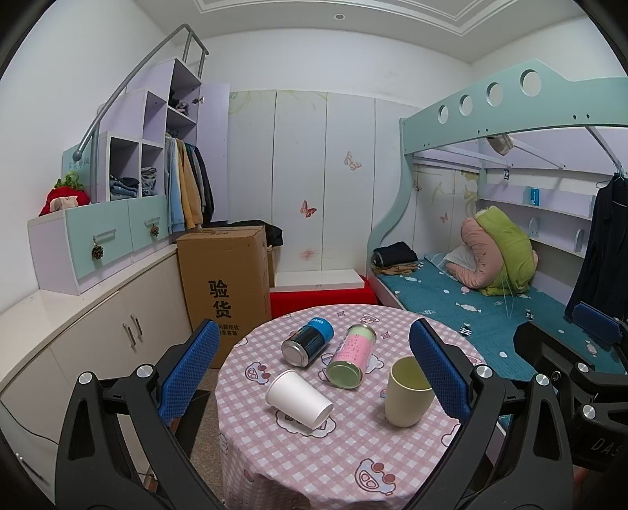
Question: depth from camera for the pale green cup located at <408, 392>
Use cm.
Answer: 25.5 centimeters

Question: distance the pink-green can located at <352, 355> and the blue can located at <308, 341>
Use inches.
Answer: 3.7 inches

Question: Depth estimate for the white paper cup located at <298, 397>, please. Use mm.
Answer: 303 millimeters

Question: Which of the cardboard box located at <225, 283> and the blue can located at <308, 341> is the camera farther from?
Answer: the cardboard box

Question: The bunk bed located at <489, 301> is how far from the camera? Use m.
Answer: 1.205 meters

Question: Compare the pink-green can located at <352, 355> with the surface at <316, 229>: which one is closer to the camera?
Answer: the pink-green can located at <352, 355>

